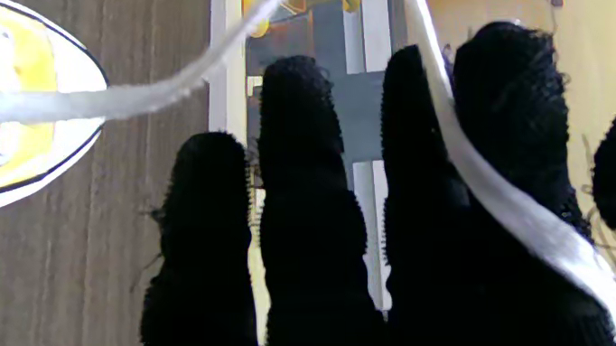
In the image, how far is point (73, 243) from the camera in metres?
0.33

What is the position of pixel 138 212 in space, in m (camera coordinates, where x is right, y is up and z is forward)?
(-0.120, -0.027, 0.392)

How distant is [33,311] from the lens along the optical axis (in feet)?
0.96

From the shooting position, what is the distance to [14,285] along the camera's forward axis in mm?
279

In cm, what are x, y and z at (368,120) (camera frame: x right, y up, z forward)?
(5.8, 4.9, 45.8)

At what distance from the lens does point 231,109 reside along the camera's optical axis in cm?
48.3

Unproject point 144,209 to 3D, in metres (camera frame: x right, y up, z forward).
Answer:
(-0.118, -0.025, 0.400)

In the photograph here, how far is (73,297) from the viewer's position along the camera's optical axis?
32.8 centimetres

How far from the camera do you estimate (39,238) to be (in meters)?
0.30

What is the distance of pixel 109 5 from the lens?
343 millimetres

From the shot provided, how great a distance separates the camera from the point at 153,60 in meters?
0.40

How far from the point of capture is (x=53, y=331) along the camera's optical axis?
310mm
